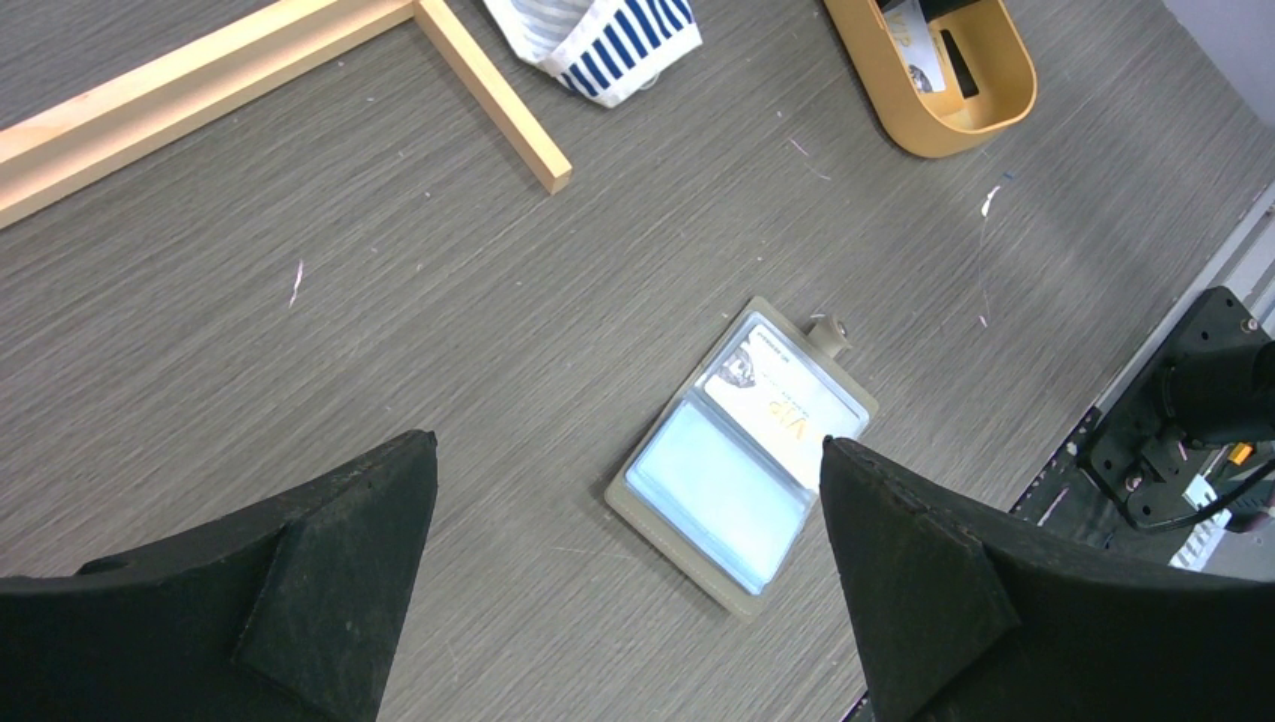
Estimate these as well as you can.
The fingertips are 20.7 cm off the work surface.
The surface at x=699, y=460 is 3.0 cm above the work surface.
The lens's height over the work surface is 35.4 cm.
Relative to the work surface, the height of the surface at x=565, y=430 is 0.0 cm.
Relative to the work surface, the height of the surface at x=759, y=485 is 2.6 cm.
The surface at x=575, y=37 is 3.7 cm above the work surface.
